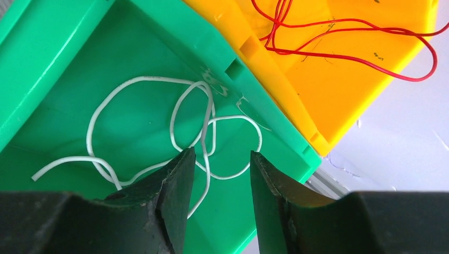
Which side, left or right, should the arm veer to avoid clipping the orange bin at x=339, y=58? left
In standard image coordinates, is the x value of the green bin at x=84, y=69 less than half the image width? yes
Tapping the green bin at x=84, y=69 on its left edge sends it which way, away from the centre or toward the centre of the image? toward the centre
